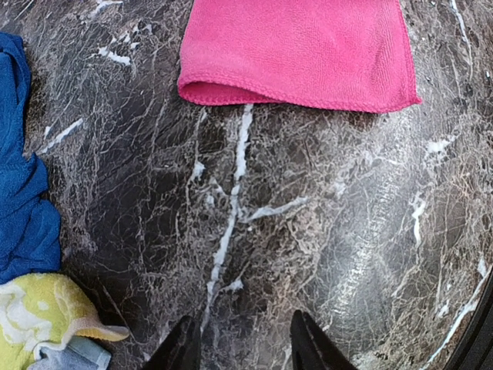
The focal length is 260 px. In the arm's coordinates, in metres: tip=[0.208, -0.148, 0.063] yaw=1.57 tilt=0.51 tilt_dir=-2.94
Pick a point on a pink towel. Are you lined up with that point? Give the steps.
Pink towel: at (326, 54)
Going straight down, the gripper lands at: (256, 286)
Error right in the picture ~ 0.047 m
Error up in the picture ~ 0.135 m
Picture right, in the arm's axes = (cos(yaw), sin(yaw)) = (cos(1.57), sin(1.57)) = (0.001, 1.000)
Picture up, in the arm's axes = (-sin(yaw), cos(yaw)) = (-1.000, 0.001)
Move = error right * picture right + error up * picture up = 0.047 * (0.001, 1.000) + 0.135 * (-1.000, 0.001) = (-0.135, 0.047) m
Goal = tip + move = (0.208, -0.148) + (-0.135, 0.047) = (0.073, -0.101) m
Length of the move = sqrt((-0.135)**2 + 0.047**2) = 0.143 m
Lined up (within 0.02 m)? 0.143 >= 0.02, so no
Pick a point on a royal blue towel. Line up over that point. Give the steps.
Royal blue towel: at (29, 219)
Going straight down, the gripper lands at: (256, 286)
Error right in the picture ~ -0.166 m
Error up in the picture ~ 0.038 m
Picture right, in the arm's axes = (cos(yaw), sin(yaw)) = (cos(1.57), sin(1.57)) = (0.001, 1.000)
Picture up, in the arm's axes = (-sin(yaw), cos(yaw)) = (-1.000, 0.001)
Move = error right * picture right + error up * picture up = -0.166 * (0.001, 1.000) + 0.038 * (-1.000, 0.001) = (-0.038, -0.166) m
Goal = tip + move = (0.208, -0.148) + (-0.038, -0.166) = (0.170, -0.314) m
Length of the move = sqrt((-0.038)**2 + (-0.166)**2) = 0.170 m
Lined up already (within 0.02 m)? 0.170 >= 0.02, so no
